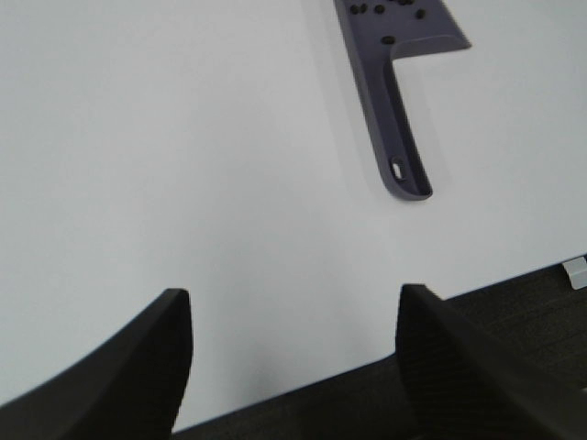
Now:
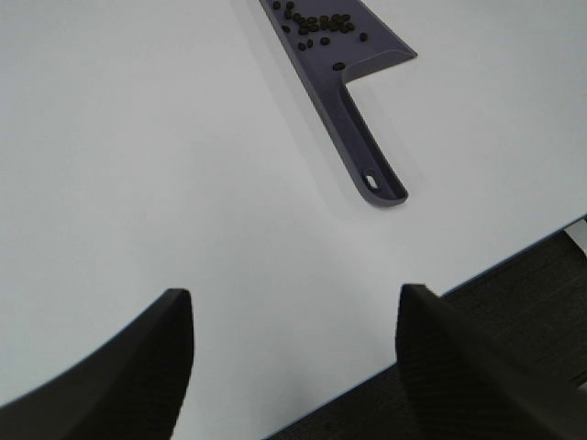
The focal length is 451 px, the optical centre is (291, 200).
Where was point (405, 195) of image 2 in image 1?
[429, 192]
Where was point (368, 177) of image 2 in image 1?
[394, 165]
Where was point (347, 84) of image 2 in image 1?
[393, 62]
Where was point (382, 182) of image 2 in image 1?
[408, 174]
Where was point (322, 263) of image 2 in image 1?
[329, 244]
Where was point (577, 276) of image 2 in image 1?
[557, 298]
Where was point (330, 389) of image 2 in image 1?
[313, 371]
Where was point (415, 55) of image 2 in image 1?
[468, 46]
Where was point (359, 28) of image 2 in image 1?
[418, 3]
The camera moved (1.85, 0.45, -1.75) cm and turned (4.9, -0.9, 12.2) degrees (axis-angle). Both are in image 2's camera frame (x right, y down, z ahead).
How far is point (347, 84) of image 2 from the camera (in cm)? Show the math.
In image 1: (393, 62)
Lens distortion: small
Corrected for the turn = (393, 62) rotated by (-4.9, 0.9, -12.2) degrees = (371, 84)
Parallax in x = 371 - 347 = 24 px
Pixels from centre = 371 - 291 = 80 px
Depth = (focal length * move right - pixels from centre * move ahead) / parallax = (451 * 1.85 - 80 * (-1.75)) / 24 = (834.35 - (-140)) / 24 = 974.35 / 24 = 40.6 cm
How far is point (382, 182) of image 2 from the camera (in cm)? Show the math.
In image 1: (408, 174)
Lens distortion: small
Corrected for the turn = (408, 174) rotated by (-4.9, 0.9, -12.2) degrees = (411, 187)
Parallax in x = 411 - 382 = 29 px
Pixels from centre = 411 - 291 = 120 px
Depth = (focal length * move right - pixels from centre * move ahead) / parallax = (451 * 1.85 - 120 * (-1.75)) / 29 = (834.35 - (-210)) / 29 = 1044.35 / 29 = 36.0 cm
